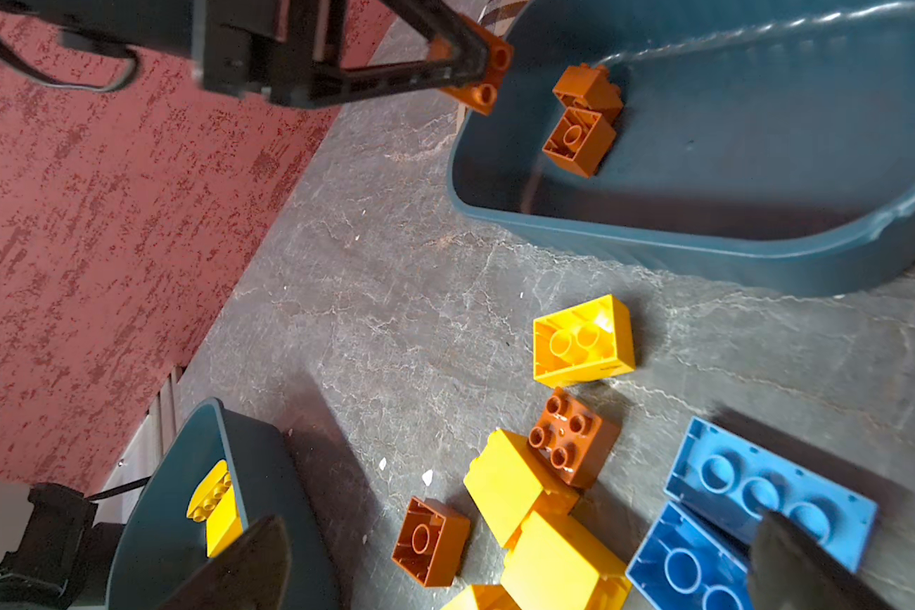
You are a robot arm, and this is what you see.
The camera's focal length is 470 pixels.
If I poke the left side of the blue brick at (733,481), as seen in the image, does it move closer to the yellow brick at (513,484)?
no
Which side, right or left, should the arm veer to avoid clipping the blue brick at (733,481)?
left
